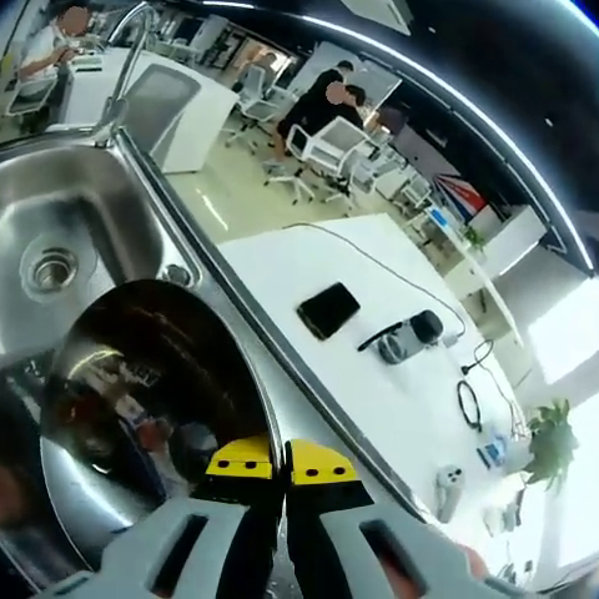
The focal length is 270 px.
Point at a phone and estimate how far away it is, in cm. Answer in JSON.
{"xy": [323, 312], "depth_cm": 47.8}
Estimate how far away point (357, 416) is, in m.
0.39
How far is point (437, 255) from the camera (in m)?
3.76
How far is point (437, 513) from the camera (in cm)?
34.0
